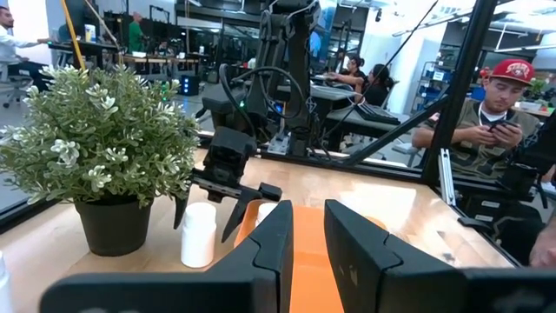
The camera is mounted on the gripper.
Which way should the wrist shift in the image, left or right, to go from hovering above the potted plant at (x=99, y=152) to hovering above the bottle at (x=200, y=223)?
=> right
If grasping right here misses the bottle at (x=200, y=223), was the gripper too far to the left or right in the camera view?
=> right
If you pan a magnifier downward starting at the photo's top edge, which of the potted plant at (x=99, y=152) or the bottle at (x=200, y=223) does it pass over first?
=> the potted plant
